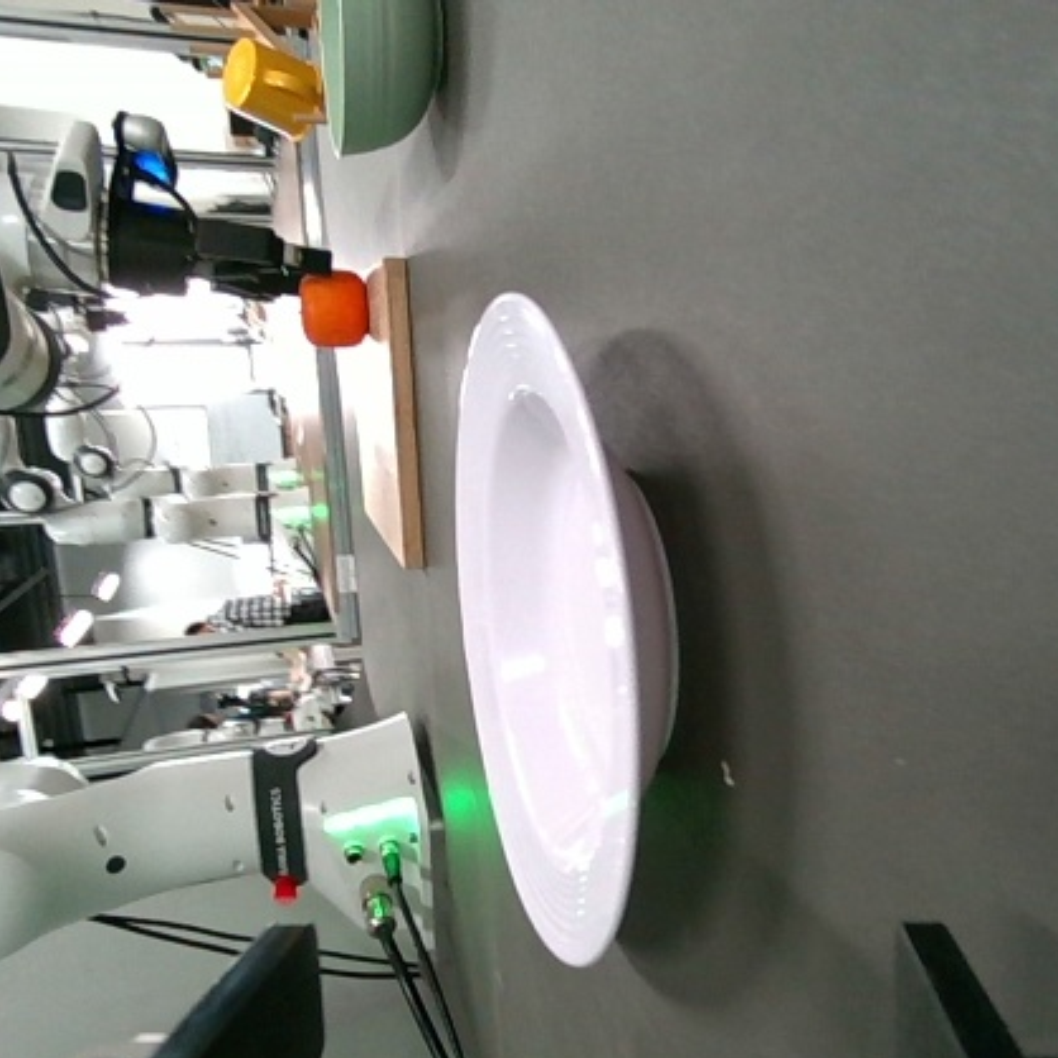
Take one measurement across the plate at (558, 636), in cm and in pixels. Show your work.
Real size ≈ 18.0 cm
Edge pixels: (540, 309), (599, 957)
Apparent size = √((599 − 540)² + (957 − 309)²) = 651 px
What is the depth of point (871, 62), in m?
0.180
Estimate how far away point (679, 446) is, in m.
0.275
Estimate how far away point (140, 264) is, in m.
0.731
